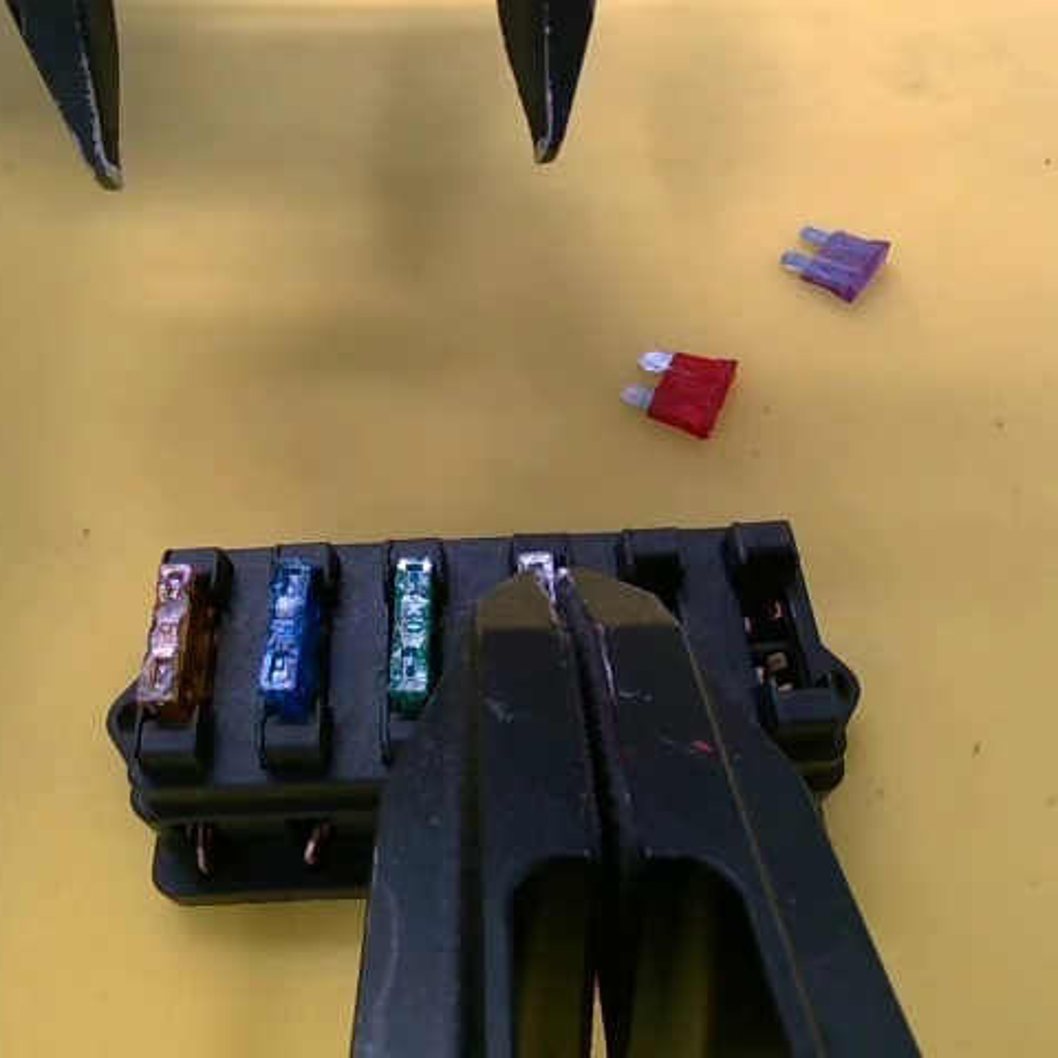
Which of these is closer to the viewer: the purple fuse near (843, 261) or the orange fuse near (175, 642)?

orange fuse

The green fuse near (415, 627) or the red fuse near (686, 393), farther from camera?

red fuse

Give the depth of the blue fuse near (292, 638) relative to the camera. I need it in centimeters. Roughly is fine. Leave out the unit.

11

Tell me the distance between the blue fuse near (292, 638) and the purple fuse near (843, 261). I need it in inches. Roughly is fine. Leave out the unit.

5

